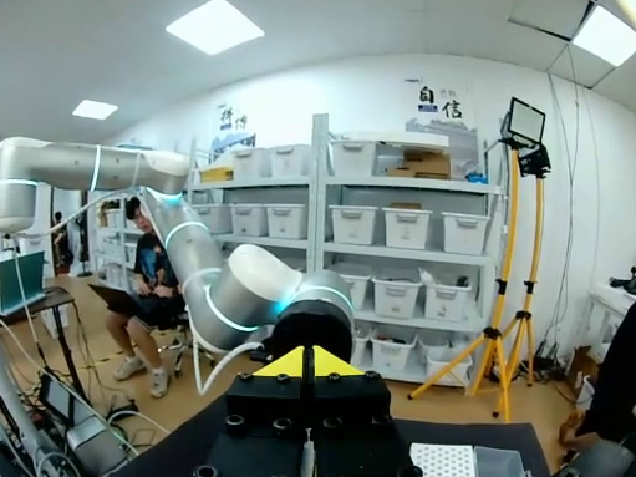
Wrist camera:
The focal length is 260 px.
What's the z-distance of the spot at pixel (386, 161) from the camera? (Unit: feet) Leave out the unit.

6.0

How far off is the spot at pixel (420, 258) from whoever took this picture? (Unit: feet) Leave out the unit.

4.7

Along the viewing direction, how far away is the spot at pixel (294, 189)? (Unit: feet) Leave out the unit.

7.0

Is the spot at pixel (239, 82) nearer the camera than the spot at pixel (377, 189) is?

No.

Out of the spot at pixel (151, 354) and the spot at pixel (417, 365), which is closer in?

spot at pixel (151, 354)

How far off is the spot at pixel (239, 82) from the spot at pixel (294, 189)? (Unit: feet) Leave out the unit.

4.9

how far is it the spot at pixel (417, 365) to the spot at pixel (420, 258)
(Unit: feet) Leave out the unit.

2.6

